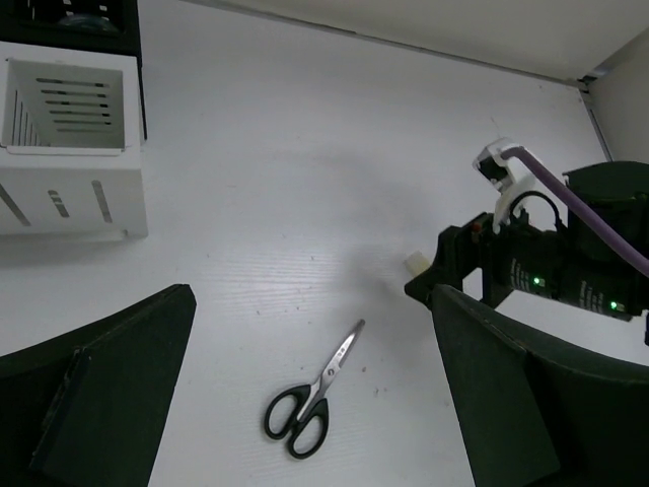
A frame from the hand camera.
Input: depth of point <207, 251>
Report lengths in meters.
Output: ~0.418m
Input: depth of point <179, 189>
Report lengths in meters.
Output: ~0.430m
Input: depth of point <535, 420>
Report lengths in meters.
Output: ~0.076m
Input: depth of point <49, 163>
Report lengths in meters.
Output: ~0.268m
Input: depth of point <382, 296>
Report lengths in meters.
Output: ~0.472m
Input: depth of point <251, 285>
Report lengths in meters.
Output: ~0.422m
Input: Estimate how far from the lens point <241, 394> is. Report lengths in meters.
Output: ~0.381m
